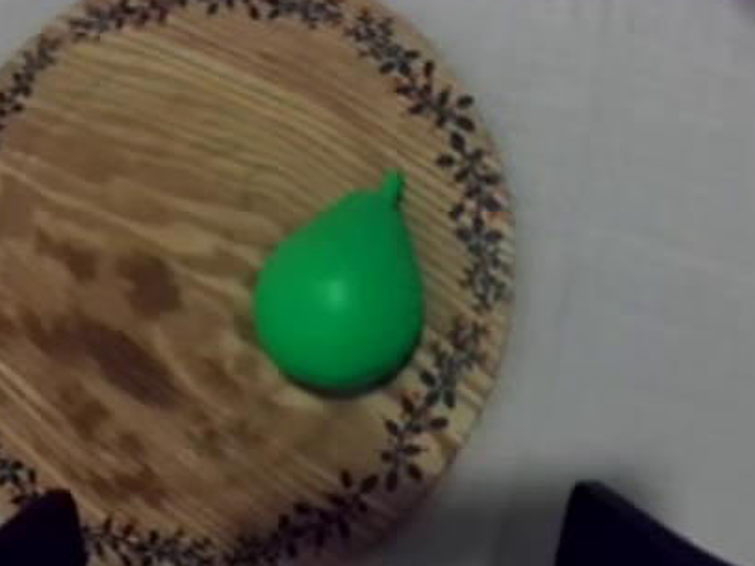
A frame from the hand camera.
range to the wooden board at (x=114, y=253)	36.7 cm.
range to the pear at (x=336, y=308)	27.5 cm.
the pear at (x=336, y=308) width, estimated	6.8 cm.
